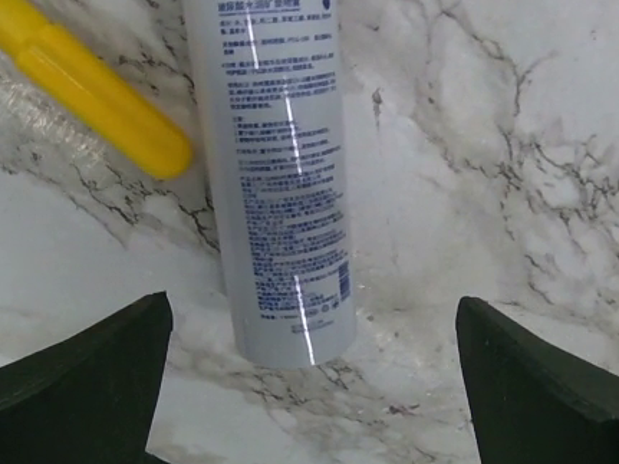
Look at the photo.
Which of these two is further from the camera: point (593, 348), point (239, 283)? point (593, 348)
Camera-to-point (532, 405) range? about 9.0 centimetres
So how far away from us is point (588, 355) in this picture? about 26.1 centimetres
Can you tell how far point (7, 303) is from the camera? about 20.5 centimetres
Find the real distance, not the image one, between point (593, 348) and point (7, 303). about 25.1 centimetres
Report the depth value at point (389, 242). about 22.2 centimetres
